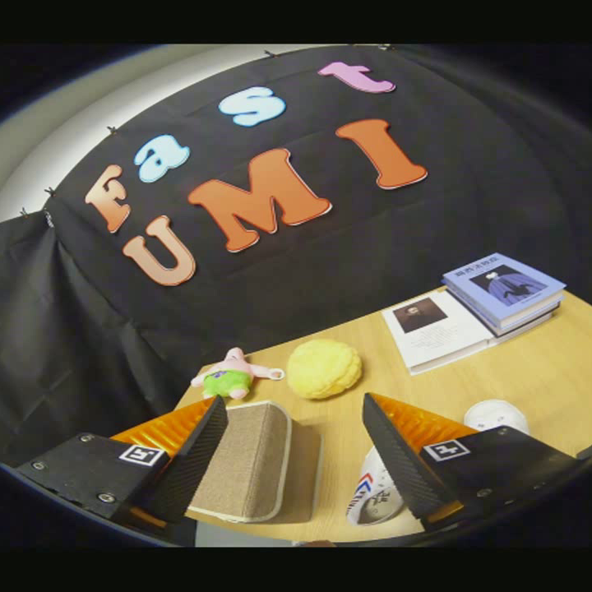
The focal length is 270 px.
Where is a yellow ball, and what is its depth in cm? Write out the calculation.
Position in the image: (324, 367)
Endpoints: (287, 368), (361, 368)
Apparent size = 361 - 287 = 74 px
True size: about 14.6 cm
Depth = focal length * true size / apparent size = 270 * 14.6 / 74 = 53.3 cm
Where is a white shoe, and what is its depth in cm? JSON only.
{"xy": [492, 413], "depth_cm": 26.7}
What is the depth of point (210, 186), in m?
0.738
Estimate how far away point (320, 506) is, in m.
0.288
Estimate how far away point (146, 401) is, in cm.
112.6
